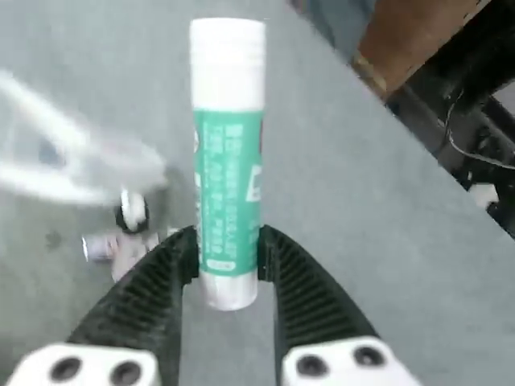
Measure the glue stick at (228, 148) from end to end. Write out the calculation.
Real size ≈ 9.4 cm
Edges: (228, 18), (228, 310)
Size in the image = 310 − 18 = 292 px
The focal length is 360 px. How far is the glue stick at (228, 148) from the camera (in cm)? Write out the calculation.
Depth = focal length × real size / size in the image = 360 × 9.4 / 292 = 11.6 cm
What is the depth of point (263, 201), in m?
0.37
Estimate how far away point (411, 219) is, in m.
0.42
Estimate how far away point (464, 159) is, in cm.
127.5
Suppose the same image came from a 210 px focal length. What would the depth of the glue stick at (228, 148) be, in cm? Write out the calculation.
Depth = focal length × real size / size in the image = 210 × 9.4 / 292 = 6.8 cm
